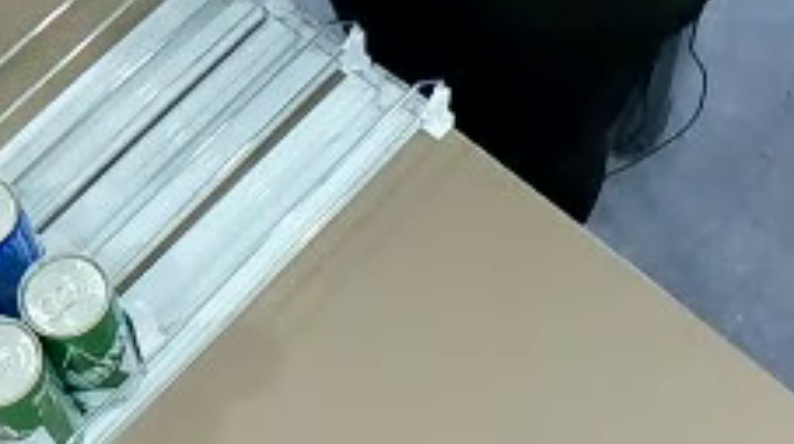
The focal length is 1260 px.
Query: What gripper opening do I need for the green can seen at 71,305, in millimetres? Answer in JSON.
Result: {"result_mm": 48}
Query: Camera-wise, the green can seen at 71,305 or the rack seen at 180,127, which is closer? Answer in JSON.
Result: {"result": "green can"}
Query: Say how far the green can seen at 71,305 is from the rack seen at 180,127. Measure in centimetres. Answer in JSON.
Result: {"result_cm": 23.9}
